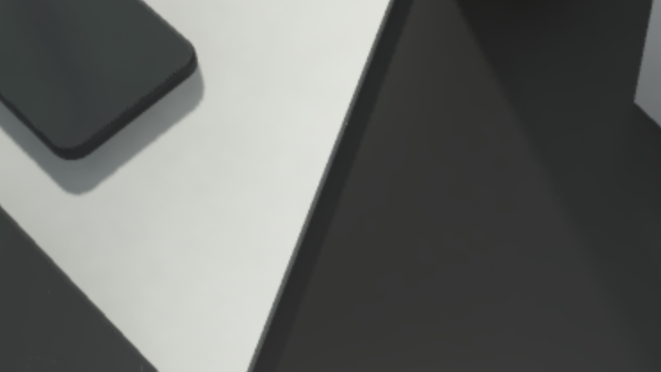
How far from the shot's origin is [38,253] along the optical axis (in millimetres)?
533

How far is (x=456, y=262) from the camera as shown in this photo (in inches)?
20.94

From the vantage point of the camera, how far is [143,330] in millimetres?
523

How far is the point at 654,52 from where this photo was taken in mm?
519

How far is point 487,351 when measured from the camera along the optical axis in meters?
0.513

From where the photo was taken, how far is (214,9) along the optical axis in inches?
23.29

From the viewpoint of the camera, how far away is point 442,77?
574 millimetres
